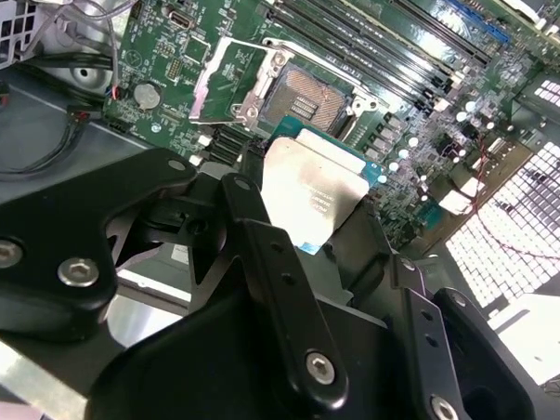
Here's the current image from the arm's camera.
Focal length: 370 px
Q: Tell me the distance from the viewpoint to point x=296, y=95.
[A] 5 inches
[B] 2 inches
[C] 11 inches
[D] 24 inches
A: C
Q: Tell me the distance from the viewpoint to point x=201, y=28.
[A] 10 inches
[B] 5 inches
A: A
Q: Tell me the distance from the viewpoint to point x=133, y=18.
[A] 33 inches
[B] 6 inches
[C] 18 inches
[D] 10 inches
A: D
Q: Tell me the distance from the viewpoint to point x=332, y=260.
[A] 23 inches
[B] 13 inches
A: B
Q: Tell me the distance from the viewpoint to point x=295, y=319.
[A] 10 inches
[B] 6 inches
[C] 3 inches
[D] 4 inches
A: C
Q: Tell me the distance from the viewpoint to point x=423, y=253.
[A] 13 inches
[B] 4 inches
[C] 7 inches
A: A
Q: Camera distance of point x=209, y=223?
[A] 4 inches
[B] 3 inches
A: A
